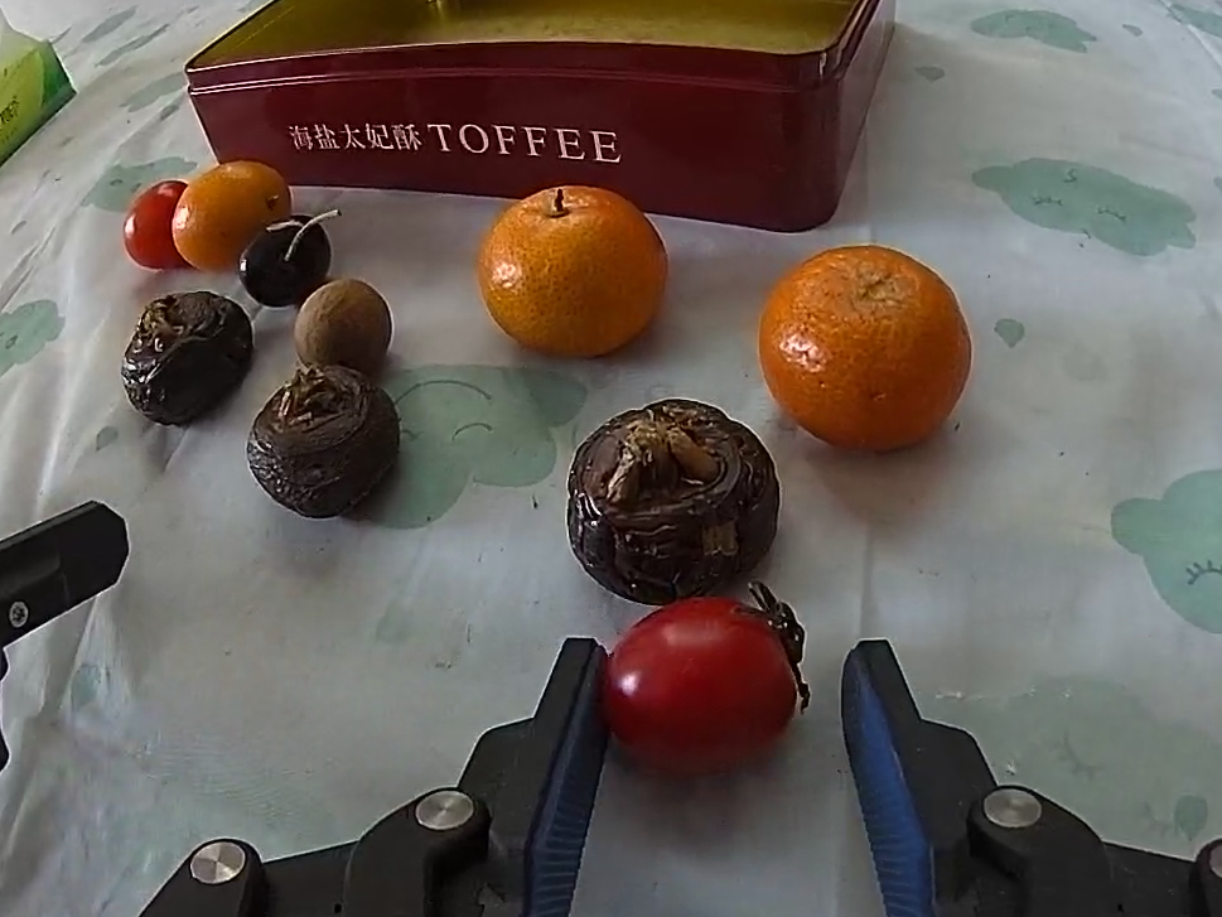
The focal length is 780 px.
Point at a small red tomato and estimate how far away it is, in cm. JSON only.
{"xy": [703, 686], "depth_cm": 10.5}
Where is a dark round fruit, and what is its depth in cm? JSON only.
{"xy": [283, 265], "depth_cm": 17.9}
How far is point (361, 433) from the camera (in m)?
0.144
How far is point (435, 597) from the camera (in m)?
0.140
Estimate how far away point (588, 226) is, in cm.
15.3
